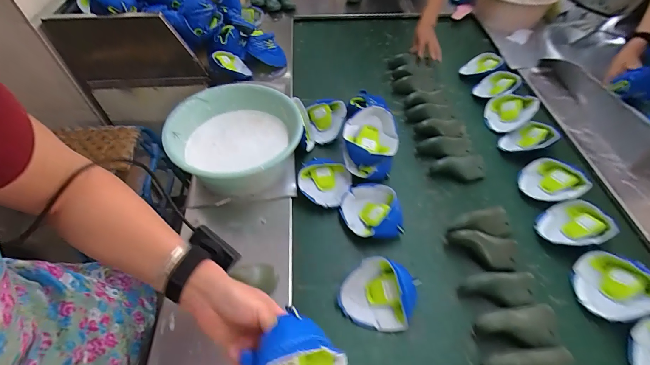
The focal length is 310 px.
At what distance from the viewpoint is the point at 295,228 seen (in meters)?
0.712

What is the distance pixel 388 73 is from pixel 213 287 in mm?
1003

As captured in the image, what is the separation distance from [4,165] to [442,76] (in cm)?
111.5

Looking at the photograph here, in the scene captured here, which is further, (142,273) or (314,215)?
(314,215)

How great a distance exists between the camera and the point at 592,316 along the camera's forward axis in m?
0.600

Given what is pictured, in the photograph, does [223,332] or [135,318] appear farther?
[135,318]

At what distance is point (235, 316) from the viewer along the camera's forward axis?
13.59 inches

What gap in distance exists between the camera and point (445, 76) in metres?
1.080

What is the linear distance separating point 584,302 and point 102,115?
1391 mm

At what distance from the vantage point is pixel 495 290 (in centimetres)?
60.7

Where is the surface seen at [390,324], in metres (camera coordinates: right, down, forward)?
(0.122, 0.263, 0.581)

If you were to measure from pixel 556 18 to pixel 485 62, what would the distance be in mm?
507

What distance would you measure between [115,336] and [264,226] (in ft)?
1.049

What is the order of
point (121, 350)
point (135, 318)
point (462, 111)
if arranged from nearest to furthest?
point (121, 350) < point (135, 318) < point (462, 111)

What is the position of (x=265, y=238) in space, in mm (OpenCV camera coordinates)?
(-130, 123, 682)

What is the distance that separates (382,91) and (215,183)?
702mm

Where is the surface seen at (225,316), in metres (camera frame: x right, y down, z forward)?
(-0.111, 0.150, 0.348)

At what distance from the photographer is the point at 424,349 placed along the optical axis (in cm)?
56.7

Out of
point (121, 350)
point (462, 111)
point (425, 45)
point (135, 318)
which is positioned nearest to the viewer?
point (121, 350)

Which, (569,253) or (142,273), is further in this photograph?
(569,253)

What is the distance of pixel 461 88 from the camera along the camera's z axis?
1.078 m

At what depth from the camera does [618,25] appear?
114.9cm

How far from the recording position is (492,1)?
4.358ft
